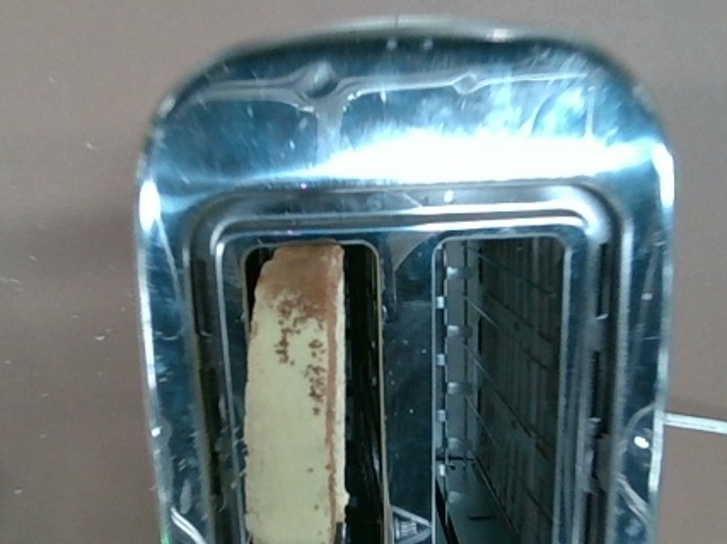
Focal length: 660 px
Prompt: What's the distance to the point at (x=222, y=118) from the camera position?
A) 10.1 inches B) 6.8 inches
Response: B

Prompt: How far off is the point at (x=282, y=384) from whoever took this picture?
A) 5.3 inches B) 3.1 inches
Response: A

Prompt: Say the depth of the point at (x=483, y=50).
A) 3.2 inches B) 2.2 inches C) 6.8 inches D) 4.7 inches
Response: C

